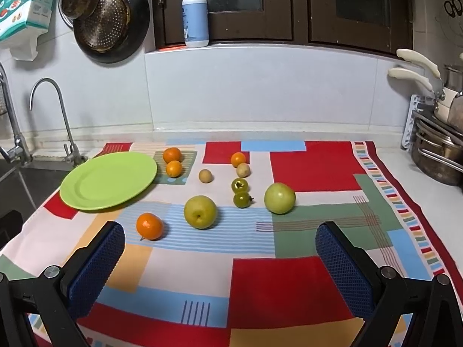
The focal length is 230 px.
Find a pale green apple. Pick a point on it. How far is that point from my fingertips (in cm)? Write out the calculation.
Where the fingertips would meet: at (222, 217), depth ≈ 12.9 cm
Pale green apple: at (279, 197), depth ≈ 33.6 cm
Forward = object depth − fingertip depth = 33.6 − 12.9 = 20.7 cm
Right of the fingertips ≈ 8.8 cm
Down from the fingertips ≈ 3.1 cm
Total distance = √(forward² + right² + down²) = √(20.7² + 8.8² + 3.1²) = 22.7 cm
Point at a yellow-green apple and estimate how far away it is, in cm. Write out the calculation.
Position in the image: (200, 211)
Opposite edges: (183, 212), (217, 212)
Size in the image = 217 − 183 = 34 px
Physical size ≈ 4.9 cm
Distance from the camera = focal length × physical size ÷ size in the image = 230 × 4.9 ÷ 34 = 33.1 cm
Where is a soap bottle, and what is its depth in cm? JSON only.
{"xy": [195, 19], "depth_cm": 47.4}
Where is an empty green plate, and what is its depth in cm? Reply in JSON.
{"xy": [109, 181], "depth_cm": 45.1}
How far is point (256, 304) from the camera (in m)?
0.217
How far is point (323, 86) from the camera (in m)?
0.509
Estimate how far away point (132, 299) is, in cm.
22.0
